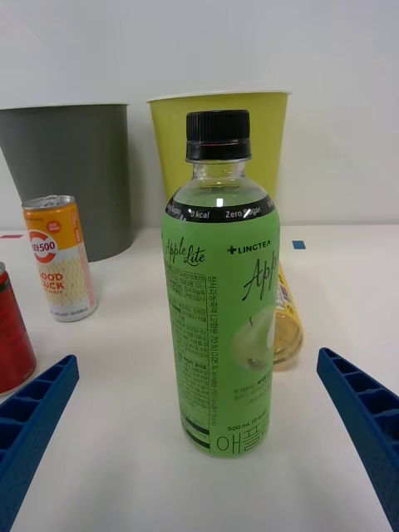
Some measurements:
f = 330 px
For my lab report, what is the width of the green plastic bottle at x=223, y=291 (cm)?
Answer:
5.9 cm
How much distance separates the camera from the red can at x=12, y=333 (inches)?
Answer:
10.4 in
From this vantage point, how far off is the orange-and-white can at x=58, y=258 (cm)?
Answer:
33.3 cm
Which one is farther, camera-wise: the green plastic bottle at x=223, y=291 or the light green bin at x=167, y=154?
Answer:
the light green bin
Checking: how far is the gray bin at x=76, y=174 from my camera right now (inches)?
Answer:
18.0 in
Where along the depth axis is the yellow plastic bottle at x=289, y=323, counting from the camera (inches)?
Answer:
10.3 in
